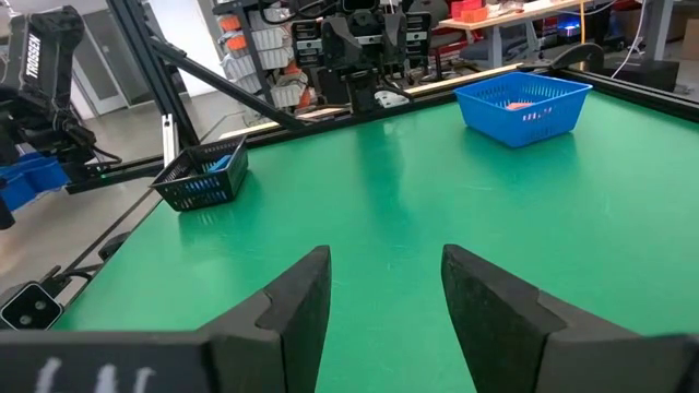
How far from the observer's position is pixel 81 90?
4.422 m

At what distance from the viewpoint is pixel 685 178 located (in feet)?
1.099

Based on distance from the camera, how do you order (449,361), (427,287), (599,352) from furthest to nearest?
(427,287) → (449,361) → (599,352)

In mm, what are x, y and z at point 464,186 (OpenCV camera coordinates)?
(133, -12, 411)

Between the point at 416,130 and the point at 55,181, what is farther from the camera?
the point at 55,181

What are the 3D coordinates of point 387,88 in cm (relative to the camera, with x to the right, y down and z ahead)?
(6.8, -20.3, 66.1)

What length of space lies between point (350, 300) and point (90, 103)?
5570 mm

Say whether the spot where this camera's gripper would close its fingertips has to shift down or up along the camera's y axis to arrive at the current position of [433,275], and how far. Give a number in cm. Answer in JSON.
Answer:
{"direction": "down", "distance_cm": 4.8}

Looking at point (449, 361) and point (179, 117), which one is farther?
point (179, 117)

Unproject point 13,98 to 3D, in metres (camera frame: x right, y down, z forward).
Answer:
(-0.544, -0.158, 0.563)

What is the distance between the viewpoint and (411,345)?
9.44 inches

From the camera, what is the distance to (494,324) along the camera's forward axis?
0.074 m

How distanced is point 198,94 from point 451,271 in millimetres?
5260

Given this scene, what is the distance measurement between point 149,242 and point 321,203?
22.4 centimetres

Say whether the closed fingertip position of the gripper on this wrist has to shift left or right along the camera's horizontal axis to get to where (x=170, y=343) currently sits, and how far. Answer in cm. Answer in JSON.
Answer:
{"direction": "left", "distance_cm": 2.8}

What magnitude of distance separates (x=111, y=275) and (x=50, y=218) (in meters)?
3.381

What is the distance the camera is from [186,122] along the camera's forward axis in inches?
25.34

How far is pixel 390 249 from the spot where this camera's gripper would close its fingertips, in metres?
0.232

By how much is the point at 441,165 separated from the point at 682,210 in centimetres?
24.3

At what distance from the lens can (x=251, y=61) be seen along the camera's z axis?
2.128 metres

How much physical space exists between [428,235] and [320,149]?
12.97 inches

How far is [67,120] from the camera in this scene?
25.04 inches

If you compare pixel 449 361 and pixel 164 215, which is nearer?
pixel 449 361

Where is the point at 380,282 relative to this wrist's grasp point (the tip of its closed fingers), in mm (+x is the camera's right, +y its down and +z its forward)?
(15, 54, 191)

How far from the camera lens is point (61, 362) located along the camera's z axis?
0.035m

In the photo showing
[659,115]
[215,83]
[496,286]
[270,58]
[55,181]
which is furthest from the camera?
[55,181]

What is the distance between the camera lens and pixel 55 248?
7.951 ft
